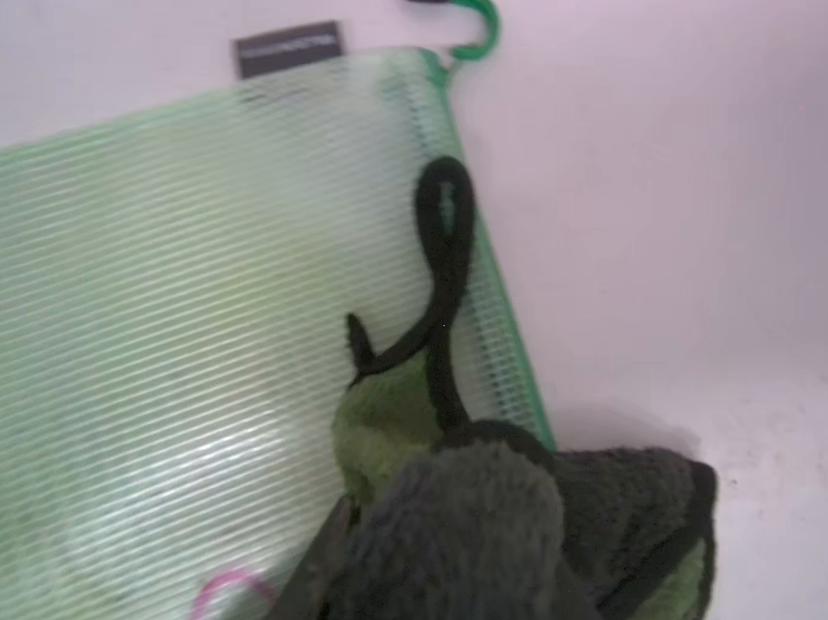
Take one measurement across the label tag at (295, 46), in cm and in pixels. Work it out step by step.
Real size ≈ 3.5 cm
Endpoints: (237, 60), (340, 36)
Size in the image = √((340 - 237)² + (60 - 36)²) = 106 px
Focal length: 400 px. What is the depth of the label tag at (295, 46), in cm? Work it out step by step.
Depth = focal length · real size / size in the image = 400 · 3.5 / 106 = 13.2 cm
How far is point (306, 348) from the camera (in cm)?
12.6
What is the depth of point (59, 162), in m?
0.125
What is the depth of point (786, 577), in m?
0.134
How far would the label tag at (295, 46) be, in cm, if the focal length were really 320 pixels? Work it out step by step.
Depth = focal length · real size / size in the image = 320 · 3.5 / 106 = 10.6 cm
